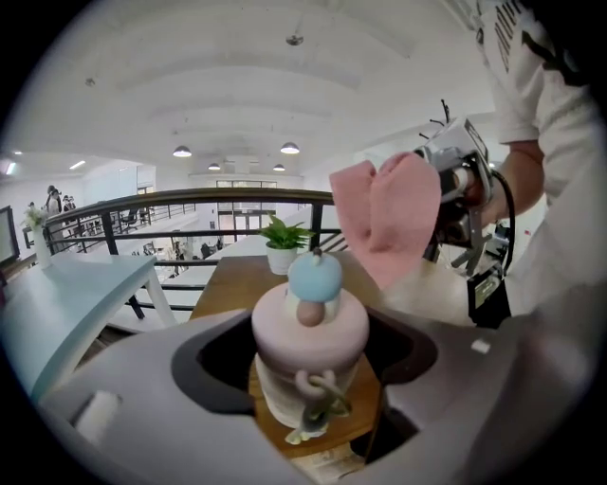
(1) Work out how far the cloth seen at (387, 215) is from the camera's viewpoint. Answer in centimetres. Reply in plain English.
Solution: The range from the camera to the cloth seen at (387, 215) is 9.7 centimetres.
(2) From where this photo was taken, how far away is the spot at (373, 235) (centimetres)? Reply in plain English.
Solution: From where the picture was taken, the spot at (373, 235) is about 11.1 centimetres away.
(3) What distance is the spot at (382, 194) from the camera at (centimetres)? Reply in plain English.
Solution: In this image, the depth of the spot at (382, 194) is roughly 9.5 centimetres.
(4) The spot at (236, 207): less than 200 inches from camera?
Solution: Nope
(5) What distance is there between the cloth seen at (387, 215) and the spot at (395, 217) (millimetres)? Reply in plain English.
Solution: The straight-line distance between the cloth seen at (387, 215) and the spot at (395, 217) is 6 millimetres.
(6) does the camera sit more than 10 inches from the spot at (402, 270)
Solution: Nope
